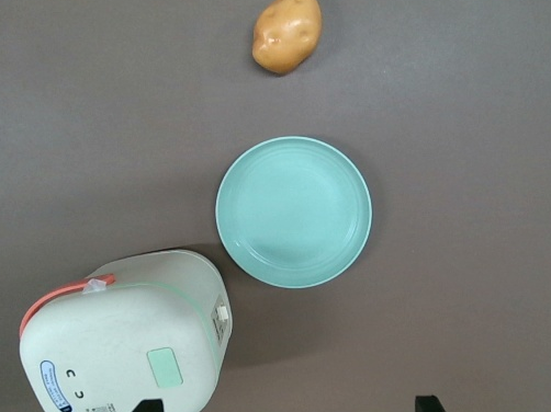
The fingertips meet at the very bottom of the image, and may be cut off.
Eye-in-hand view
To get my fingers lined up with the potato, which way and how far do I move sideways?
About 1.1 inches to the left.

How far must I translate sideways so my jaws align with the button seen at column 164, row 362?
That's 5.8 inches to the left.

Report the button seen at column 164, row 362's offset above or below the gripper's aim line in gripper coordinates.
You'd move 3.8 inches down.

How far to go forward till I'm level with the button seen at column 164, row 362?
Approx. 10.1 inches.

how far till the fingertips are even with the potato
Around 13.1 inches forward.

